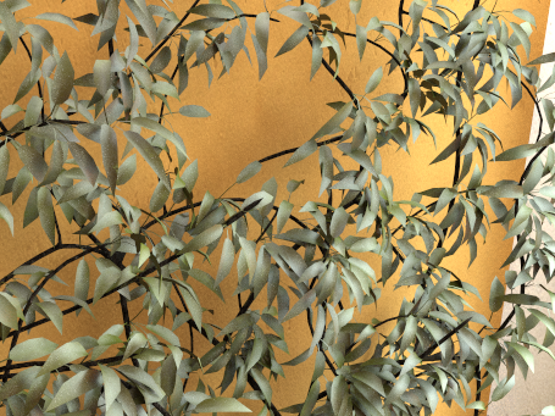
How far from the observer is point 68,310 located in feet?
4.76

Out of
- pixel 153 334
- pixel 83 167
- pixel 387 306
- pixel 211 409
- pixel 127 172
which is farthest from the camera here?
pixel 387 306

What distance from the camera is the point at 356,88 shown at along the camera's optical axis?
7.02 ft

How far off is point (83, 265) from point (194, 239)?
0.23 m

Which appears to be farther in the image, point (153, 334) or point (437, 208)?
point (437, 208)

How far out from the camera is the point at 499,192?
1.90 meters

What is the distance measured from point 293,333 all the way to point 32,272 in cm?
71

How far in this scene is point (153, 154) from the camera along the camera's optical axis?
1.21 meters

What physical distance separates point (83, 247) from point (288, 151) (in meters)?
0.42

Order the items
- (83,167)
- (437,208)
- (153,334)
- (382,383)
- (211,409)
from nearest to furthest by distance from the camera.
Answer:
(83,167), (211,409), (153,334), (382,383), (437,208)

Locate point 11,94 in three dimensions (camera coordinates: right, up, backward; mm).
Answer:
(-420, 179, -1696)

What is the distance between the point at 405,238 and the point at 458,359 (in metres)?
0.24

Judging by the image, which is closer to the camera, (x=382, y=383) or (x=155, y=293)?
(x=155, y=293)

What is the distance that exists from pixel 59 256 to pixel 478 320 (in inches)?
29.2

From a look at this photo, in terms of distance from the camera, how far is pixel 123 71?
1668 millimetres

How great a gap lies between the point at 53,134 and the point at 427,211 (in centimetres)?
90

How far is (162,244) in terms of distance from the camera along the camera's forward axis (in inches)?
66.5

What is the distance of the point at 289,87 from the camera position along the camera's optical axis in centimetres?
204

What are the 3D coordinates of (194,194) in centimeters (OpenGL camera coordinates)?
(-15, 2, -191)

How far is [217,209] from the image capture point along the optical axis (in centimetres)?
175

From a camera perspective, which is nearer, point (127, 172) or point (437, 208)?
point (127, 172)

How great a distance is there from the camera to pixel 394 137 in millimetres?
1843

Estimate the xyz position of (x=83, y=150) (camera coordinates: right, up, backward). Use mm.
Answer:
(-218, 64, -1209)
